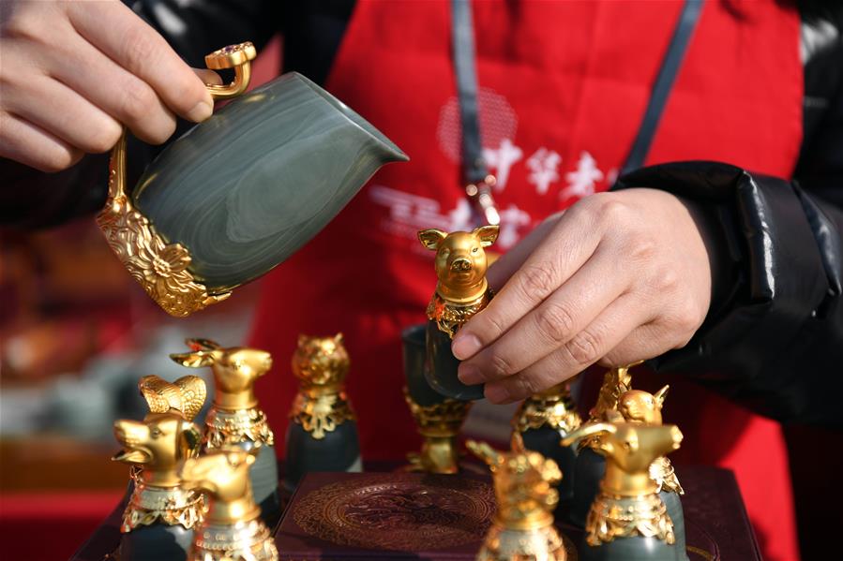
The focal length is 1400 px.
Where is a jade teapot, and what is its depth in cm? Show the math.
Pixel: (240, 186)
Edge pixels: (125, 265), (350, 110)
Size in the image = sqrt((350 - 125)**2 + (265 - 110)**2) = 273 px
Actual size ~ 12.7 cm
Distance from the camera = focal length * actual size / size in the image = 1400 * 12.7 / 273 = 65.1 cm
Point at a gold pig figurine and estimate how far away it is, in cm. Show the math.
Pixel: (454, 302)
Edge pixels: (444, 395), (463, 232)
Size in the image = sqrt((463 - 444)**2 + (395 - 232)**2) = 164 px
Actual size ~ 7.9 cm
Distance from the camera = focal length * actual size / size in the image = 1400 * 7.9 / 164 = 67.4 cm
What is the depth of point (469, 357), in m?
0.664
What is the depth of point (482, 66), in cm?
91.4
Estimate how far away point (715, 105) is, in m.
0.906
